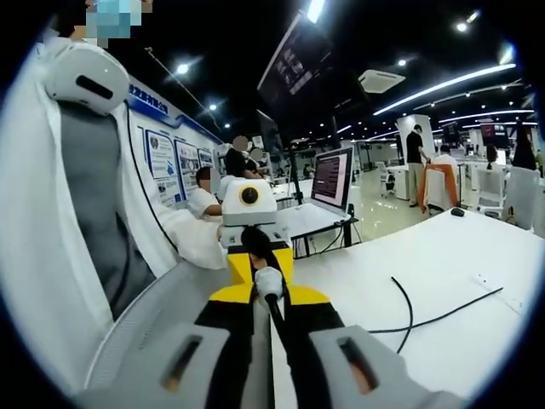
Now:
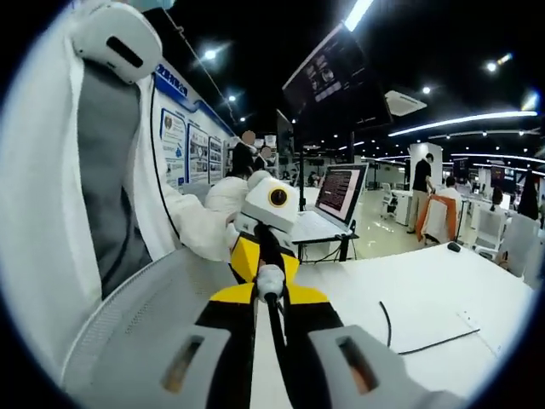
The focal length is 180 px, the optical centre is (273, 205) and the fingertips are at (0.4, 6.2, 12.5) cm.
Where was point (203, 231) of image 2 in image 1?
[200, 242]
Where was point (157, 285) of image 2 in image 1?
[164, 299]
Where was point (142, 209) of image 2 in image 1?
[138, 230]
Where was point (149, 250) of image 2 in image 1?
[151, 268]
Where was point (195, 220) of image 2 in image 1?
[190, 233]
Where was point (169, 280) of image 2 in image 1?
[175, 293]
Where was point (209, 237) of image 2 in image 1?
[206, 247]
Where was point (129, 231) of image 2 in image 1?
[129, 254]
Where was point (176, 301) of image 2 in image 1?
[185, 312]
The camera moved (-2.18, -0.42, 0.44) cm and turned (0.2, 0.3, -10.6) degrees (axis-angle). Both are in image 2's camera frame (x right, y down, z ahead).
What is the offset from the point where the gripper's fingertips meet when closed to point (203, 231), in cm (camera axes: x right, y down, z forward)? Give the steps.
Same point in image 1: (200, 242)
Lens distortion: too large to triangulate
Depth by eye ≈ 28.9 cm
Right of the camera ≈ -11.8 cm
Down from the camera ≈ 4.4 cm
Offset = (right, down, depth) − fingertips = (-11.8, 4.4, 28.9) − (0.4, 6.2, 12.5) = (-12.2, -1.8, 16.4) cm
If I closed now, would that point be between the fingertips? no
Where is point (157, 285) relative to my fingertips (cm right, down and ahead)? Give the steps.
Same point in image 1: (164, 299)
Lens distortion: too large to triangulate
Depth by eye ≈ 19.3 cm
Right of the camera ≈ -15.9 cm
Down from the camera ≈ 11.0 cm
Offset = (right, down, depth) − fingertips = (-15.9, 11.0, 19.3) − (0.4, 6.2, 12.5) = (-16.3, 4.8, 6.8) cm
If I closed now, would that point be between the fingertips? no
